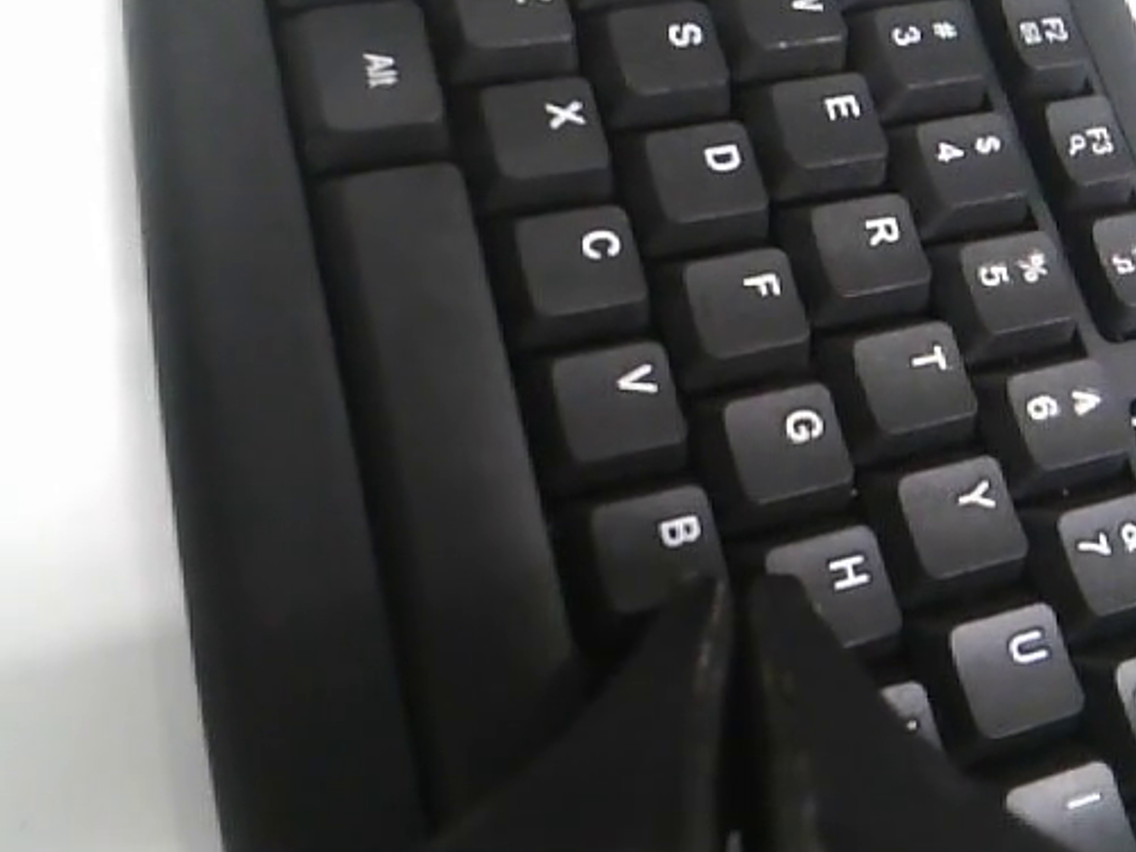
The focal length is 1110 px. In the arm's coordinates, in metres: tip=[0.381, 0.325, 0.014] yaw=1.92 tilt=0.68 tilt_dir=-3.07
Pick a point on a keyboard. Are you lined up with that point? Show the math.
Keyboard: at (772, 297)
Spot straight below the gripper: (724, 717)
Error right in the picture ≈ 0.006 m
Error up in the picture ≈ 0.052 m
Picture right, in the arm's axes = (cos(yaw), sin(yaw)) = (cos(1.92), sin(1.92)) = (-0.342, 0.940)
Picture up, in the arm's axes = (-sin(yaw), cos(yaw)) = (-0.940, -0.342)
Move = error right × picture right + error up × picture up = 0.006 × (-0.342, 0.940) + 0.052 × (-0.940, -0.342) = (-0.051, -0.012) m
Goal = tip + move = (0.381, 0.325) + (-0.051, -0.012) = (0.330, 0.313) m
Length of the move = √((-0.051)² + (-0.012)²) = 0.052 m
Lined up (within 0.02 m)? 0.052 ≥ 0.02, so no
